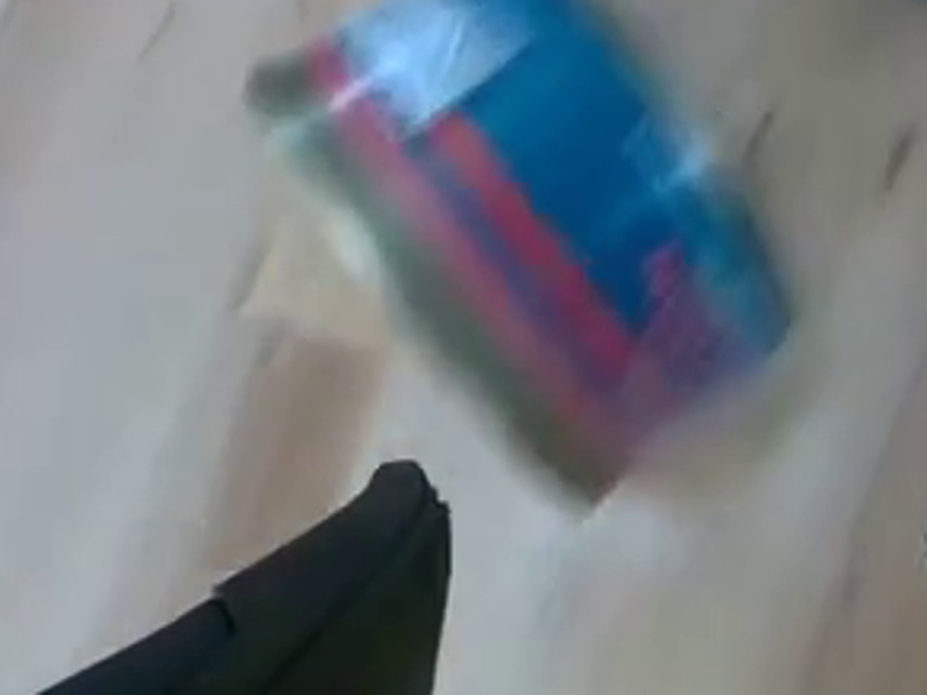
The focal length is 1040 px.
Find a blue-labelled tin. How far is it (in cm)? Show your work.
Location: (488, 132)
Opposite edges: (402, 301), (673, 105)
Apparent span = √((673 - 402)² + (301 - 105)²) = 334 px
Real span ≈ 4.2 cm
Depth = focal length × real span / apparent span = 1040 × 4.2 / 334 = 13.1 cm
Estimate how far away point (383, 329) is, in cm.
21.3
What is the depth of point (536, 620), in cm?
19.5
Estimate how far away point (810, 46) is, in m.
0.202
